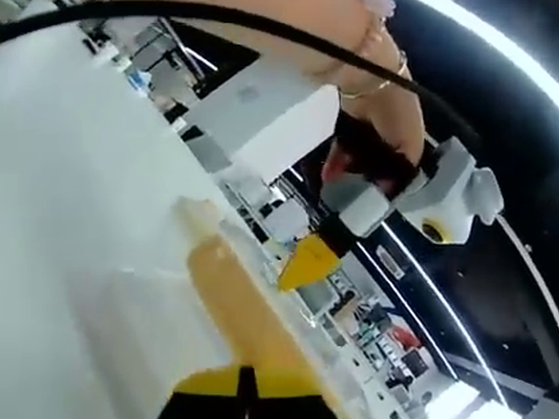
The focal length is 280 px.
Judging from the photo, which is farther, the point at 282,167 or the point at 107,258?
the point at 282,167

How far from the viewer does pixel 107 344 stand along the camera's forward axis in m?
0.124

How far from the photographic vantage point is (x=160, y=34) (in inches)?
212.20

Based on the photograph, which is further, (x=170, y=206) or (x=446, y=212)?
(x=170, y=206)

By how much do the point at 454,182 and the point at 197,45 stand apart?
5.923m

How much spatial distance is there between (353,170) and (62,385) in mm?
212

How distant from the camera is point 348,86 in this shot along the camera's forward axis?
0.492 ft

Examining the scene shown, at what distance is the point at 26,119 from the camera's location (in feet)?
0.597

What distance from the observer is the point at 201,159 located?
1.875m

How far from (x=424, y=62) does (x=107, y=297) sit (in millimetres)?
2828

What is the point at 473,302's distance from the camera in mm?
3461

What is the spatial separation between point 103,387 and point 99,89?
71.9 cm

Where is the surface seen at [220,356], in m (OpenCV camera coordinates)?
(-0.053, 0.136, 0.233)

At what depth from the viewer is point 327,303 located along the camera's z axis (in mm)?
2107

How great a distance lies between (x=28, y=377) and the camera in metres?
0.064

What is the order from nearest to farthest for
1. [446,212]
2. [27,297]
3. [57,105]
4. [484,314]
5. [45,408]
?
[45,408], [27,297], [446,212], [57,105], [484,314]

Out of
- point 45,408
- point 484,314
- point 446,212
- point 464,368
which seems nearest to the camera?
point 45,408

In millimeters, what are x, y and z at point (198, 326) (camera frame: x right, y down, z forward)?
(-74, 108, 239)

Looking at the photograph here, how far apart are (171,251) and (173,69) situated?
20.205 ft

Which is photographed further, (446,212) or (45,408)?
(446,212)

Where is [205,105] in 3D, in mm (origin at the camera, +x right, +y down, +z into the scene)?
(-909, -1347, 3373)

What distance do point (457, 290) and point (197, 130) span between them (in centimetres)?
433.3

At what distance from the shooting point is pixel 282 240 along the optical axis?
2733 millimetres
